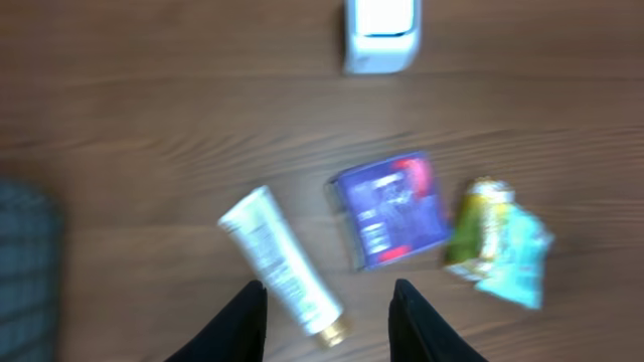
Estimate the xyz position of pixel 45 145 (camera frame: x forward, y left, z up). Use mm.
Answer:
(433, 372, 49)

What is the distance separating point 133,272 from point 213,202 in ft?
0.442

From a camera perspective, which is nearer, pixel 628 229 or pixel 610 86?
pixel 628 229

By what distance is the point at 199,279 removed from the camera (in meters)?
0.431

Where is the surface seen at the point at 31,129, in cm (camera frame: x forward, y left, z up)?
(43.4, 39.1, 7.1)

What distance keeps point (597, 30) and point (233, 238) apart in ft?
2.276

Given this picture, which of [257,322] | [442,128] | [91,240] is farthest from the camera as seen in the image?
[442,128]

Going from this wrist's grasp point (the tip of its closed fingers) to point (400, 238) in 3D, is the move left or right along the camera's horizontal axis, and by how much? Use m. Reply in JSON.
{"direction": "right", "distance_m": 0.098}

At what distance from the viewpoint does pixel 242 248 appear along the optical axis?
1.450ft

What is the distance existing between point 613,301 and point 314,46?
59.6 centimetres

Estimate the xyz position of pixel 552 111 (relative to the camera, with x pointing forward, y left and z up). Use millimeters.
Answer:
(526, -373, 116)

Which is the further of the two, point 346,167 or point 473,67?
point 473,67

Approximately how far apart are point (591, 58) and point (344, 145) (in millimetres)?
457

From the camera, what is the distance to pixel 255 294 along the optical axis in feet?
0.276

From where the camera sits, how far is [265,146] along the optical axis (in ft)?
1.527

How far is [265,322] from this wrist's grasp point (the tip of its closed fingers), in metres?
0.018

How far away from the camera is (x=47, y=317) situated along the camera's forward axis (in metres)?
0.367

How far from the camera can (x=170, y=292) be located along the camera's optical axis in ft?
1.393

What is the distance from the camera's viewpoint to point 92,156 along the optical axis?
437 mm

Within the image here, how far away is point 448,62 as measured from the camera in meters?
0.517

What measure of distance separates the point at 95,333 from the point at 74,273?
81 mm

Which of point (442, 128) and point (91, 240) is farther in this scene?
point (442, 128)

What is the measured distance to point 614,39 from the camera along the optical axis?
0.560 m

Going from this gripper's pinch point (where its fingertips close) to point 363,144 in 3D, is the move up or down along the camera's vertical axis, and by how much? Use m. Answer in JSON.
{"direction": "up", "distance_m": 0.089}

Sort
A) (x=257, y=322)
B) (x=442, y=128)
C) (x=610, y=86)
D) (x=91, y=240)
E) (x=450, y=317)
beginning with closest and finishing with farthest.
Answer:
(x=257, y=322), (x=91, y=240), (x=450, y=317), (x=442, y=128), (x=610, y=86)

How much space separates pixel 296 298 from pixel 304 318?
27 mm

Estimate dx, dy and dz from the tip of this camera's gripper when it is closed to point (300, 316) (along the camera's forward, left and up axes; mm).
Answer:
(307, 28, -132)
